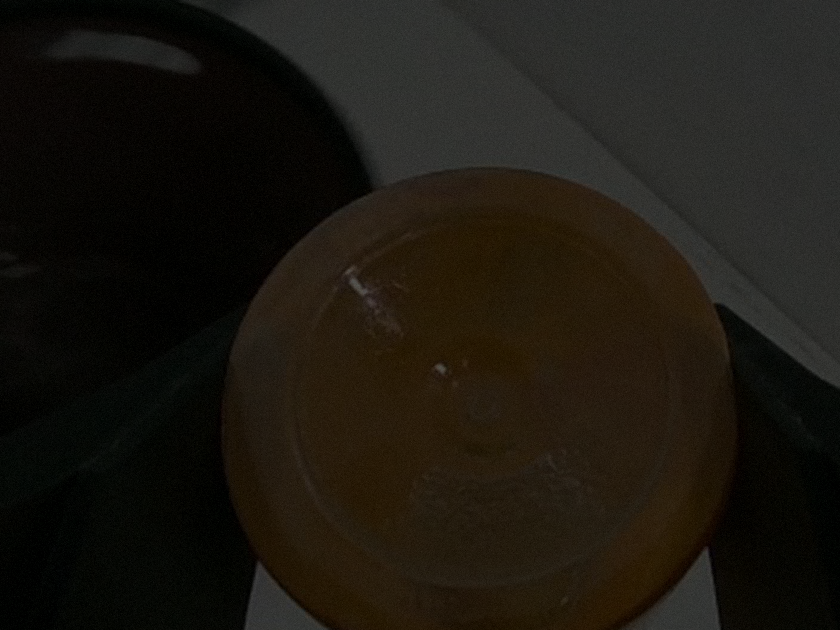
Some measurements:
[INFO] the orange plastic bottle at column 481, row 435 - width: 59 millimeters.
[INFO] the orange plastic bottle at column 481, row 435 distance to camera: 105 millimeters.
